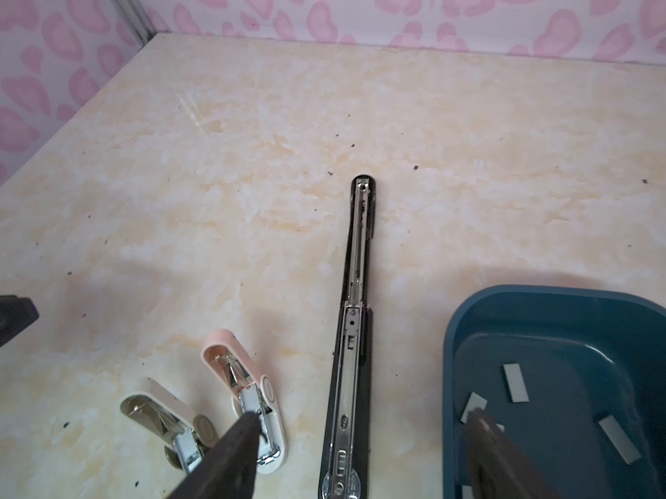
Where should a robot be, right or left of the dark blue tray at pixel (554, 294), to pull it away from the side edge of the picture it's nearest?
left
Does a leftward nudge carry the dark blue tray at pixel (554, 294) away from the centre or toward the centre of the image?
toward the centre
